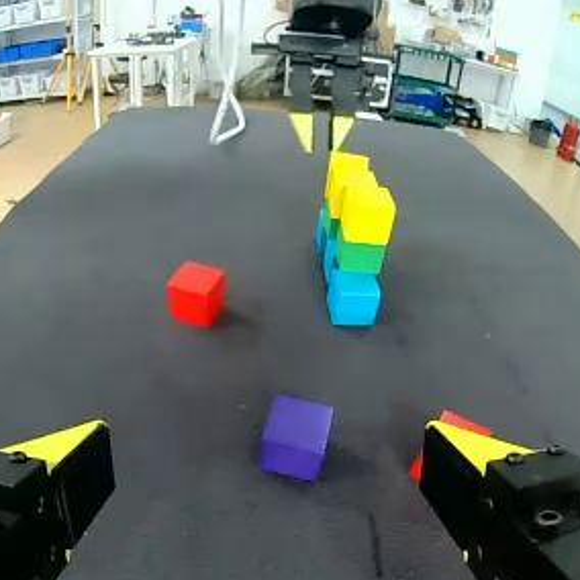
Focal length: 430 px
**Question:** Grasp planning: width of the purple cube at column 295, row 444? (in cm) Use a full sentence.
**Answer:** From the image, the width of the purple cube at column 295, row 444 is estimated at 2.9 cm.

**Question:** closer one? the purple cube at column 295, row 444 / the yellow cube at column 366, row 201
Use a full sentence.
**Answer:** Weighing the purple cube at column 295, row 444 against the yellow cube at column 366, row 201 for camera distance, the nearer is the purple cube.

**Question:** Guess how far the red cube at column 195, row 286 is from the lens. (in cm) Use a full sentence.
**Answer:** Seen from the camera, the red cube at column 195, row 286 lies at a depth of 28.0 cm.

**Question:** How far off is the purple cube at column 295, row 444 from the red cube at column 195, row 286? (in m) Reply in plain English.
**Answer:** Straight-line distance, the red cube at column 195, row 286 to the purple cube at column 295, row 444: 0.132 m.

